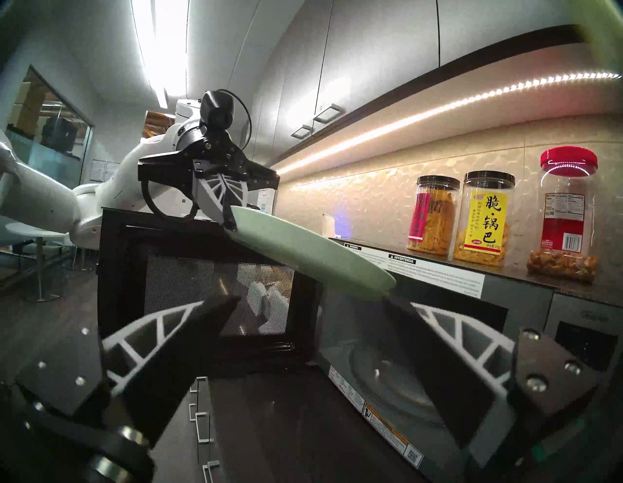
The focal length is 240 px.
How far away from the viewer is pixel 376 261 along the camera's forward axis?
0.40 m

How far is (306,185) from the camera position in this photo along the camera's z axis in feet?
5.31

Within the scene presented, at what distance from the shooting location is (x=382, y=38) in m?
0.46

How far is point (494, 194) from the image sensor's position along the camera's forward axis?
0.38 metres

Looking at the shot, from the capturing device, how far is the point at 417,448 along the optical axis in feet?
0.89

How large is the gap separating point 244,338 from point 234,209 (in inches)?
14.74

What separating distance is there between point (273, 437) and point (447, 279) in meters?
0.34

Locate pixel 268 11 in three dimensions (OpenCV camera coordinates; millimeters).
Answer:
(-384, -2183, 1945)

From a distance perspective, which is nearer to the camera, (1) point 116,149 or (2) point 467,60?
(2) point 467,60

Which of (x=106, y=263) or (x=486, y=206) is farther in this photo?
(x=486, y=206)

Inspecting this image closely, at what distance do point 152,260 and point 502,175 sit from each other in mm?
636

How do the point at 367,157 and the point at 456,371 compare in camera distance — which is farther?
the point at 367,157

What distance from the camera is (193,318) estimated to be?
80 millimetres

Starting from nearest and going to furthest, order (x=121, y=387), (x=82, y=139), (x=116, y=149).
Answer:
(x=121, y=387) < (x=82, y=139) < (x=116, y=149)

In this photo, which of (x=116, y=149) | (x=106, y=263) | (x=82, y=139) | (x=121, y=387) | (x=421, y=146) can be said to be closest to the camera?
(x=121, y=387)

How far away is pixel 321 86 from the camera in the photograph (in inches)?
28.24

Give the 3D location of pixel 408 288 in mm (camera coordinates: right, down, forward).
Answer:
(150, 78, 344)

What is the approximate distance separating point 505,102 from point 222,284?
0.70 m

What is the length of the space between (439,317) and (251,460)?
1.177 feet

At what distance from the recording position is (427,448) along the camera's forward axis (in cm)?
26.7

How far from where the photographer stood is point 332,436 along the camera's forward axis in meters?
0.34

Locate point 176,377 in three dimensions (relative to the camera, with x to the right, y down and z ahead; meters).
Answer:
(-0.041, 0.044, 0.067)

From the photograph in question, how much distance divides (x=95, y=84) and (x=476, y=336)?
5.46 meters
